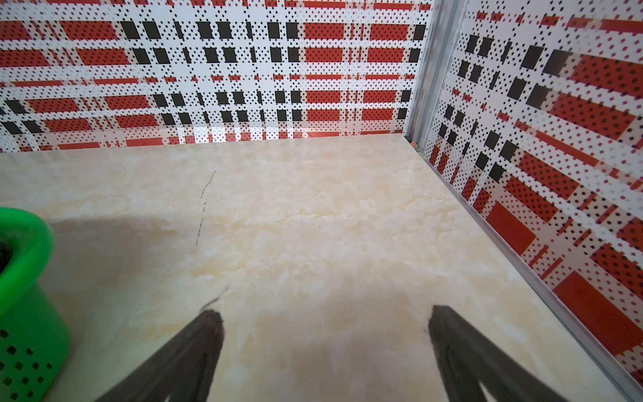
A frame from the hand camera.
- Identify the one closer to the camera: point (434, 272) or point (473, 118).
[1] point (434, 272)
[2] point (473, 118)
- [1] point (434, 272)
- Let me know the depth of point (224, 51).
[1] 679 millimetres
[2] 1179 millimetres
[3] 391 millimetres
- [3] 391 millimetres
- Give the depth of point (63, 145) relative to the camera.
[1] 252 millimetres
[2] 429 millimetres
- [2] 429 millimetres
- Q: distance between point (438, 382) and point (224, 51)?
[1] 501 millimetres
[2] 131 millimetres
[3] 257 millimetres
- [1] 501 millimetres
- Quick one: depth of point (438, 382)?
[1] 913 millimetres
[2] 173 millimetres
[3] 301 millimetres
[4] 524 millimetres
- [2] 173 millimetres
